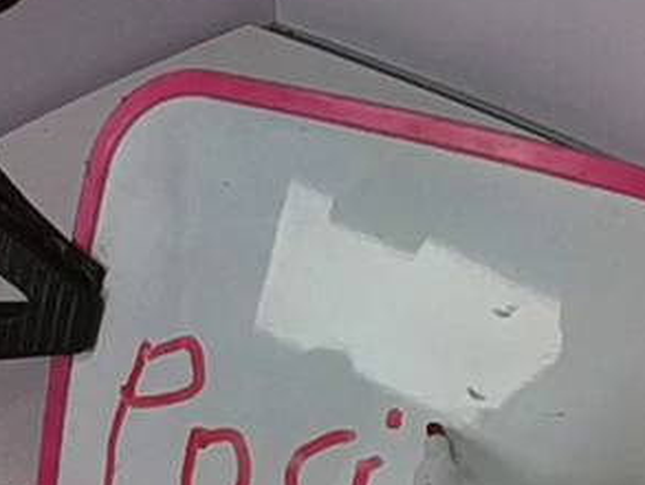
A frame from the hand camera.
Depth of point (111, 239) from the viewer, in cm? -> 16.6 cm.
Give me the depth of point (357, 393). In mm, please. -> 145 mm.
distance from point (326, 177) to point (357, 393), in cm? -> 4.2 cm.
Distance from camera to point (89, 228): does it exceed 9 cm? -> Yes.
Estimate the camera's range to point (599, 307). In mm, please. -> 128 mm.
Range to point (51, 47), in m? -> 0.716 m.
